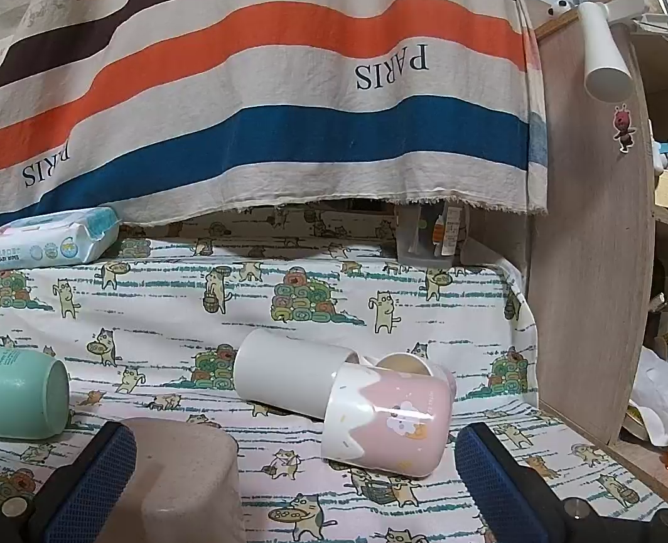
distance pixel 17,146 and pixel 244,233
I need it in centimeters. It comes to 39.0 cm.
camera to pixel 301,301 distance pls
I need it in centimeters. I'd estimate 43.8 cm.
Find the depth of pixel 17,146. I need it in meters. About 0.406 m.
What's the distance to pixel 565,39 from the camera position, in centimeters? Estimated at 35.2 cm.
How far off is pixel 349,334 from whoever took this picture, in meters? Roughly 0.451 m from the viewpoint.
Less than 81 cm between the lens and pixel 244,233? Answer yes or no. Yes.
